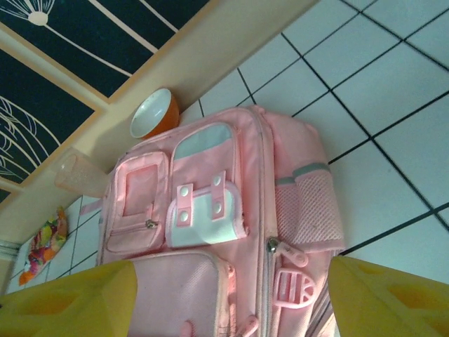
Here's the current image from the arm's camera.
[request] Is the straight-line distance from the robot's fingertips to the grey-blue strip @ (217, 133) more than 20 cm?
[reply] yes
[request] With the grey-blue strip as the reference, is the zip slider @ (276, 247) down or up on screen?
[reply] down
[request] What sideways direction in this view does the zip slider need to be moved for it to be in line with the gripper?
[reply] left
